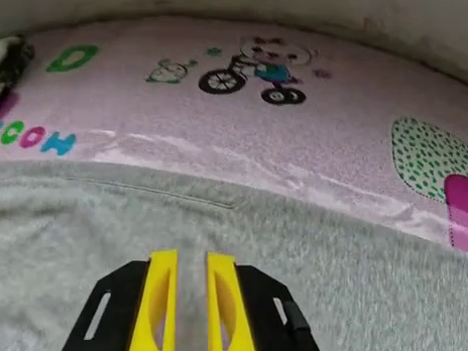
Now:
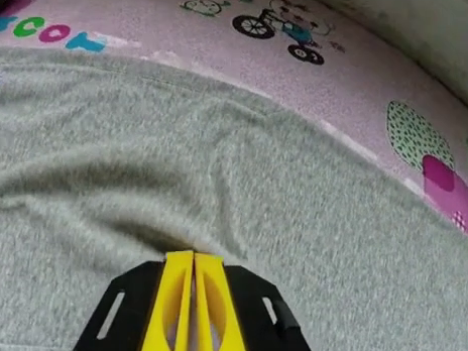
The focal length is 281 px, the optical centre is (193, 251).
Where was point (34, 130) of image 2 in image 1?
[9, 249]
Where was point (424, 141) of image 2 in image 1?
[443, 159]
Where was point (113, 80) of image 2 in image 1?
[74, 189]
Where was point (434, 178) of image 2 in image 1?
[462, 203]
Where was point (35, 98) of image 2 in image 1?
[9, 214]
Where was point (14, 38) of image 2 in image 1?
[0, 147]
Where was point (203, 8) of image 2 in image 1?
[168, 75]
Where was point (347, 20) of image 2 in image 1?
[331, 39]
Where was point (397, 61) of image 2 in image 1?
[398, 68]
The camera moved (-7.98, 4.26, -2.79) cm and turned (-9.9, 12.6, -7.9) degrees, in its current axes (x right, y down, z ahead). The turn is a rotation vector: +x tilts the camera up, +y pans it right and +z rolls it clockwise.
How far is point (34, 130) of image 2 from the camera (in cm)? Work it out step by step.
Match in image 1: (9, 249)
Lens distortion: too large to triangulate
Depth ≈ 22.2 cm
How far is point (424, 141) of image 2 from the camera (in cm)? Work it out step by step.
Match in image 1: (443, 159)
Lens distortion: too large to triangulate
Depth ≈ 30.5 cm
